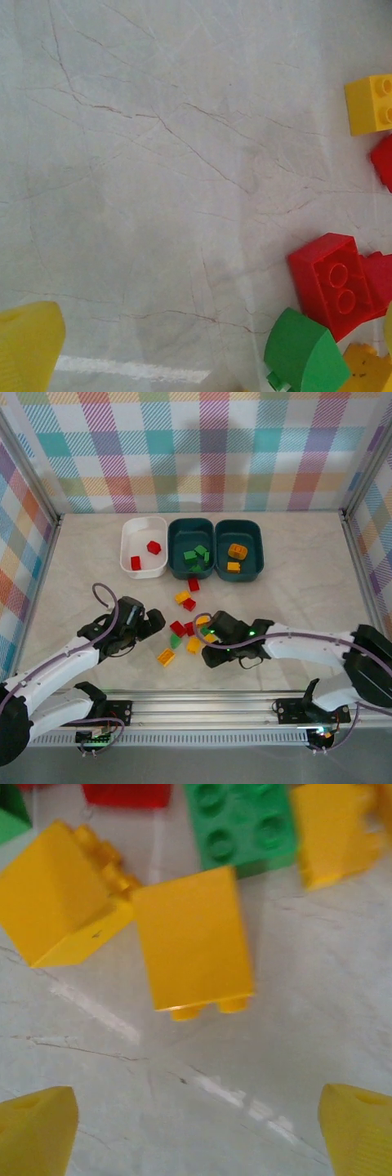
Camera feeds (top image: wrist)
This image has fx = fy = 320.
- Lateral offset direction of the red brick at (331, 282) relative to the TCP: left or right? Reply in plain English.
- My answer: right.
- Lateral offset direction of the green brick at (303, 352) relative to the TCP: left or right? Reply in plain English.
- My answer: right.
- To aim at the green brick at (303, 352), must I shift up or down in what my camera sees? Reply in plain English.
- Down.
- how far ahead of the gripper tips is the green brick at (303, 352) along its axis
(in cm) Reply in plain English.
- 3.7 cm.
